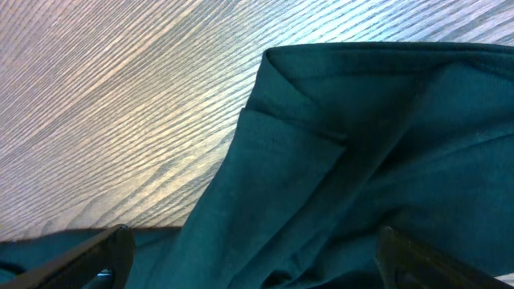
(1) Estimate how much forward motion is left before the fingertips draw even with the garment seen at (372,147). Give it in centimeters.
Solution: 7.9 cm
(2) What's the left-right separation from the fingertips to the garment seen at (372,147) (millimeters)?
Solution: right by 75 mm
